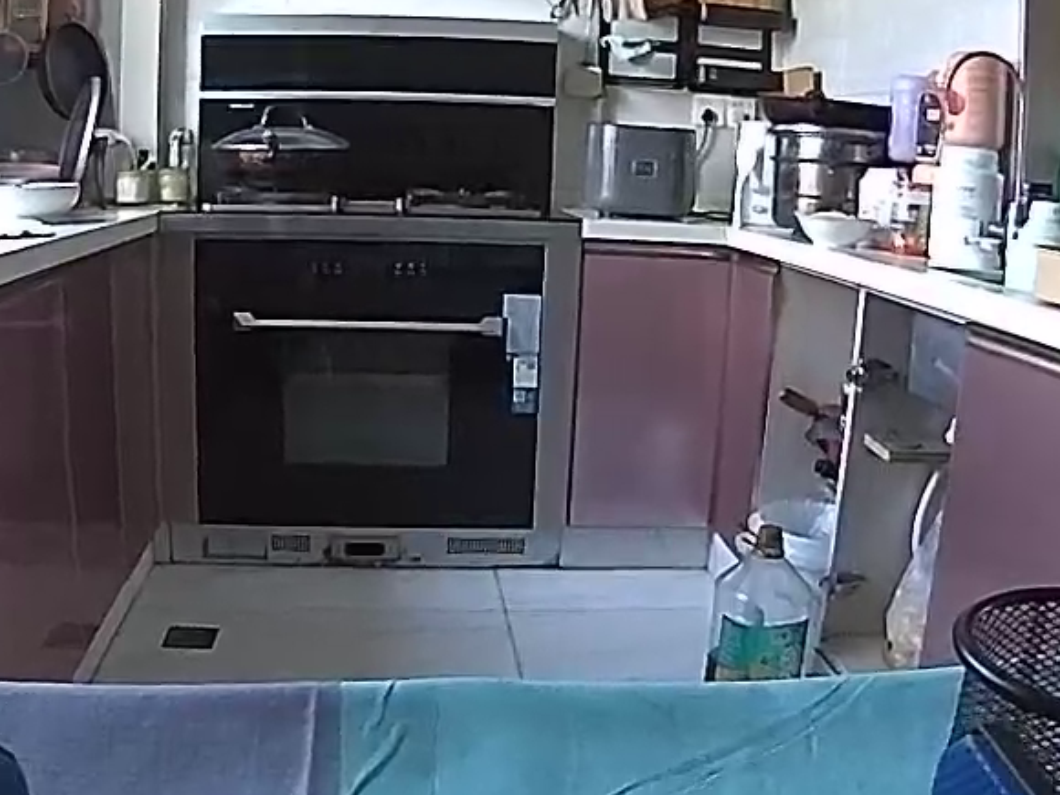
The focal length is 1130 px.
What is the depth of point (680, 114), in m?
2.769
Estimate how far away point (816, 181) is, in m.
2.052
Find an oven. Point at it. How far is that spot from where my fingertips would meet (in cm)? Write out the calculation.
Where the fingertips would meet: at (474, 714), depth ≈ 13.1 cm
Oven: at (371, 393), depth ≈ 238.7 cm
Forward = object depth − fingertip depth = 238.7 − 13.1 = 225.6 cm
Right of the fingertips ≈ -22.1 cm
Down from the fingertips ≈ -9.2 cm
Distance = √(forward² + right² + down²) = √(225.6² + (-22.1)² + (-9.2)²) = 226.9 cm
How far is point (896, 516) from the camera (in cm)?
175.8
